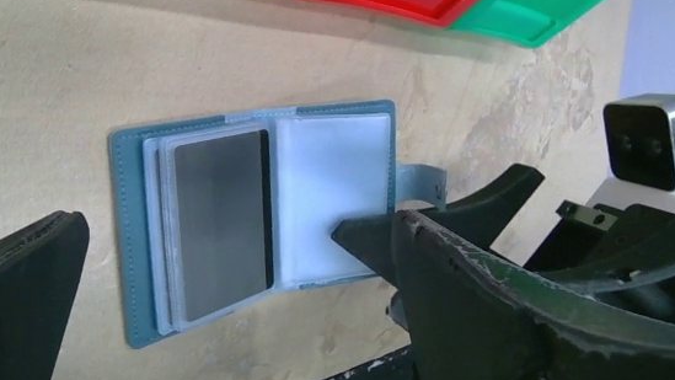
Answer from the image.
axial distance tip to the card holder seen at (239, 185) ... 7.5 centimeters.
